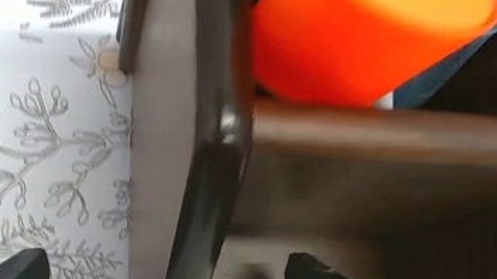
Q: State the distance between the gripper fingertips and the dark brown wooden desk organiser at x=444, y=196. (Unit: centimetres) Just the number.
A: 7.0
